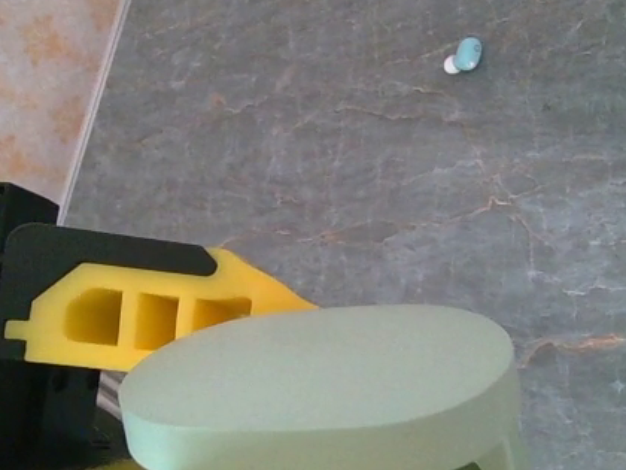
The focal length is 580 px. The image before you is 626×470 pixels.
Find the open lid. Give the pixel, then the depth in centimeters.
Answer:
(325,394), 7.5 centimeters

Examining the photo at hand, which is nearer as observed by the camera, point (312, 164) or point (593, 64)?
point (593, 64)

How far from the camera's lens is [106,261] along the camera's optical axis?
0.360 feet

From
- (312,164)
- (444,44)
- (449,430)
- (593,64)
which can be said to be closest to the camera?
(449,430)

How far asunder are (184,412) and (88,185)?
1.933ft

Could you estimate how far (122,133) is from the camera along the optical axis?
599 mm

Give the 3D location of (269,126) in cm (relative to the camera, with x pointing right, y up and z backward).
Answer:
(-3.7, 9.1, -49.3)

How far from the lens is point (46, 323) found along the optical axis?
0.106 meters

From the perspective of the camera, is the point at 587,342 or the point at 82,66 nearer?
the point at 587,342

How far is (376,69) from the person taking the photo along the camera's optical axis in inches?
17.51

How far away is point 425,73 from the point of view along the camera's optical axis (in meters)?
0.422

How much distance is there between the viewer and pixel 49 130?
0.688 m

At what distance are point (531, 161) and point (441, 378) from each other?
326 mm

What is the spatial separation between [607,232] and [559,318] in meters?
0.057

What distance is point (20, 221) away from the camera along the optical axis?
0.458 ft

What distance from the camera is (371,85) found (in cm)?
44.5

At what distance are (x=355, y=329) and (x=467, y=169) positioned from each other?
1.052ft

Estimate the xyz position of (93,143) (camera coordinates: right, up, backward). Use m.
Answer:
(-0.237, 0.098, -0.624)
